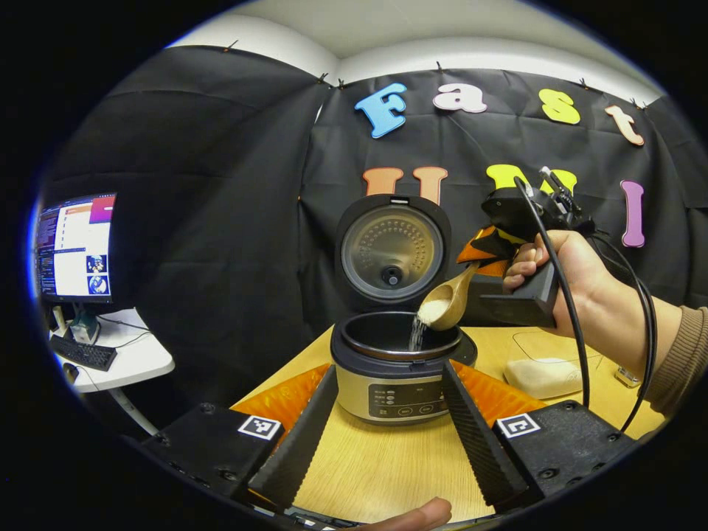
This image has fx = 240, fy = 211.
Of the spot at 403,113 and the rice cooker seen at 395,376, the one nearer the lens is the rice cooker seen at 395,376.
